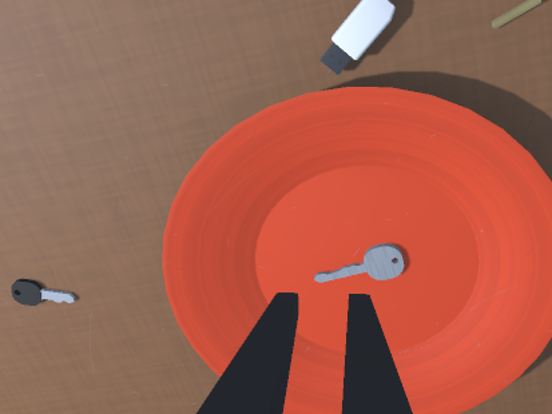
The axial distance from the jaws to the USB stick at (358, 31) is 15.4 cm.
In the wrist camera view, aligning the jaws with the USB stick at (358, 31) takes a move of 0.7 cm right and 4.7 cm up.
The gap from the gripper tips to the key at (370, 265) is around 18.4 cm.
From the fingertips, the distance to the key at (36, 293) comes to 28.2 cm.
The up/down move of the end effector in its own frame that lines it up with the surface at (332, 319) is 13.2 cm down.
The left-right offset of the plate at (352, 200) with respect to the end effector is 0.3 cm right.
